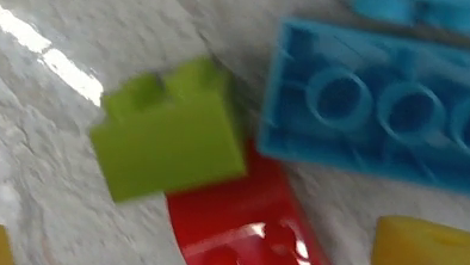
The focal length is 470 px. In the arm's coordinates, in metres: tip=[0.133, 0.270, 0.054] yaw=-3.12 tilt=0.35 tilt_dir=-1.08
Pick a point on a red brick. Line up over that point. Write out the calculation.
Red brick: at (251, 264)
Where the gripper would land: (208, 191)
Offset right in the image ≈ 0.011 m
Offset up in the image ≈ -0.018 m
Image right, in the arm's axes = (cos(yaw), sin(yaw)) = (cos(-3.12), sin(-3.12)) = (-1.000, -0.022)
Image up, in the arm's axes = (-sin(yaw), cos(yaw)) = (0.022, -1.000)
Move = offset right × image right + offset up × image up = 0.011 × (-1.000, -0.022) + (-0.018) × (0.022, -1.000) = (-0.011, 0.018) m
New position = tip + move = (0.133, 0.270) + (-0.011, 0.018) = (0.122, 0.288) m
Distance to move = √((-0.011)² + 0.018²) = 0.021 m
Lined up already (within 0.02 m)? 0.021 ≥ 0.02, so no
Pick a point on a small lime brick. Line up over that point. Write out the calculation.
Small lime brick: at (167, 133)
Where the gripper would land: (208, 191)
Offset right in the image ≈ -0.007 m
Offset up in the image ≈ 0.020 m
Image right, in the arm's axes = (cos(yaw), sin(yaw)) = (cos(-3.12), sin(-3.12)) = (-1.000, -0.022)
Image up, in the arm's axes = (-sin(yaw), cos(yaw)) = (0.022, -1.000)
Move = offset right × image right + offset up × image up = -0.007 × (-1.000, -0.022) + 0.020 × (0.022, -1.000) = (0.007, -0.020) m
New position = tip + move = (0.133, 0.270) + (0.007, -0.020) = (0.140, 0.250) m
Distance to move = √(0.007² + (-0.020)²) = 0.021 m
Lined up already (within 0.02 m)? 0.021 ≥ 0.02, so no
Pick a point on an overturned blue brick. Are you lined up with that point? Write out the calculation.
Overturned blue brick: at (412, 109)
Where the gripper would land: (208, 191)
Offset right in the image ≈ 0.048 m
Offset up in the image ≈ 0.023 m
Image right, in the arm's axes = (cos(yaw), sin(yaw)) = (cos(-3.12), sin(-3.12)) = (-1.000, -0.022)
Image up, in the arm's axes = (-sin(yaw), cos(yaw)) = (0.022, -1.000)
Move = offset right × image right + offset up × image up = 0.048 × (-1.000, -0.022) + 0.023 × (0.022, -1.000) = (-0.047, -0.024) m
New position = tip + move = (0.133, 0.270) + (-0.047, -0.024) = (0.086, 0.246) m
Distance to move = √((-0.047)² + (-0.024)²) = 0.053 m
Lined up (within 0.02 m)? 0.053 ≥ 0.02, so no
